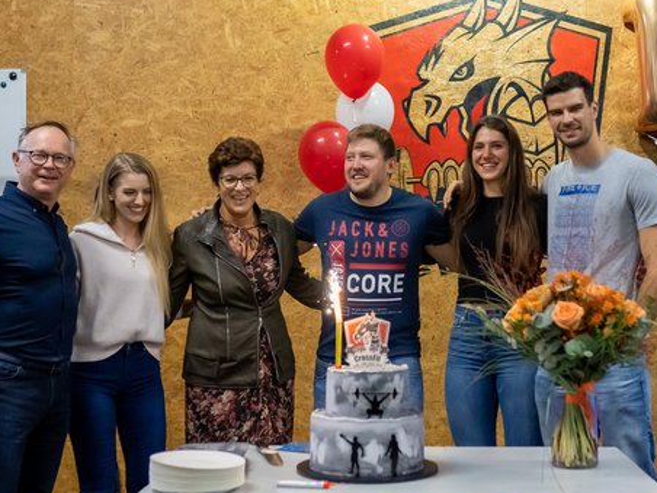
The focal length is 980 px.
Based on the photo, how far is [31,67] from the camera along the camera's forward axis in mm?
4434

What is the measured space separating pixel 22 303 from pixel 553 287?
4.73 feet

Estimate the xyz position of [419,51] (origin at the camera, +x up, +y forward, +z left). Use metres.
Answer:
(0.87, 4.38, -0.41)

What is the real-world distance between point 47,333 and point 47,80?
1990mm

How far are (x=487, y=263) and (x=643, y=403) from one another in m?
0.63

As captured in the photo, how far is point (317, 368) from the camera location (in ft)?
10.7

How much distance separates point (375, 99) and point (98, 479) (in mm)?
1891

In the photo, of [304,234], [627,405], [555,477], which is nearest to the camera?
[555,477]

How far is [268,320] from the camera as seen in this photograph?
3.18 meters

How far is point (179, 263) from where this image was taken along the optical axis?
3.23 metres

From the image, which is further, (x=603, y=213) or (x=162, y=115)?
(x=162, y=115)

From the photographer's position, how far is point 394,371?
7.46 feet

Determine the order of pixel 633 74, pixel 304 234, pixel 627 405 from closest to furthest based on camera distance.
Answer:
pixel 627 405 → pixel 304 234 → pixel 633 74

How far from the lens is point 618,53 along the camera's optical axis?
4.35 m

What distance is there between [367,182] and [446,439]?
1.69 metres

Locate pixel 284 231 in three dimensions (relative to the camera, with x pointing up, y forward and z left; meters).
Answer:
(0.05, 3.27, 0.15)

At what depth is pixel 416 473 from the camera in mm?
2258

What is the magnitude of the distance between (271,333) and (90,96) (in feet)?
5.95

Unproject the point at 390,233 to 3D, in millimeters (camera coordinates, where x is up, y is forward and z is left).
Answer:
(43, 3183, -202)

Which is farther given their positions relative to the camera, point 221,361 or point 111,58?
point 111,58

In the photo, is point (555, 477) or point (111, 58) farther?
point (111, 58)

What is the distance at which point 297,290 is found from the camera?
11.2ft

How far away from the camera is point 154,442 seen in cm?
313
